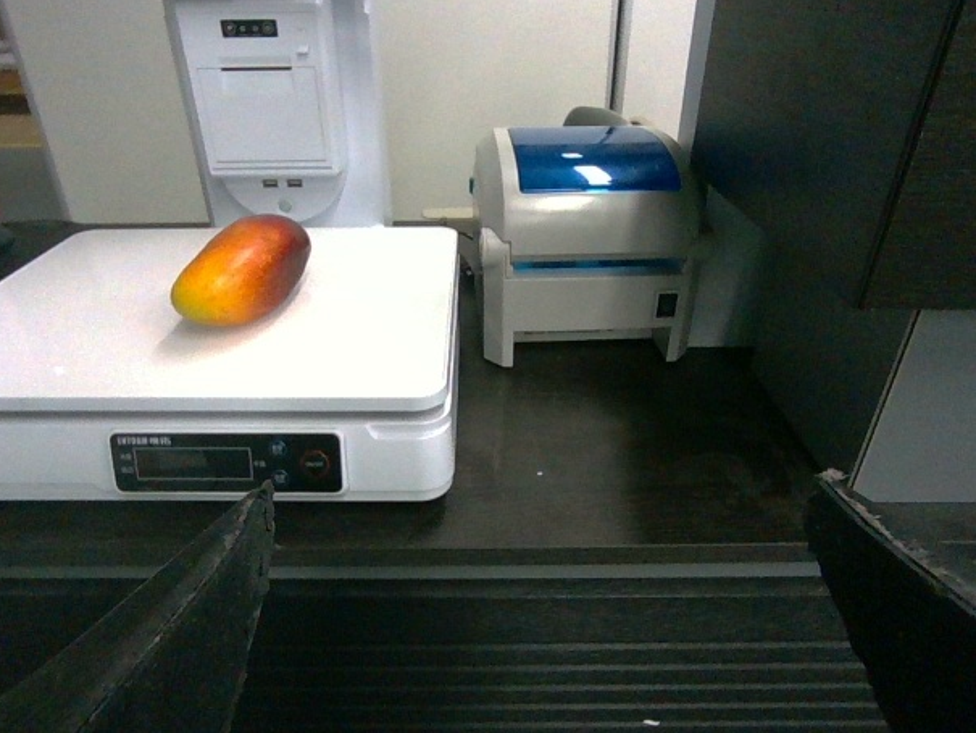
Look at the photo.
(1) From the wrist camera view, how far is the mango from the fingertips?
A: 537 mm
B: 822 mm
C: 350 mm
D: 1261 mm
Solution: C: 350 mm
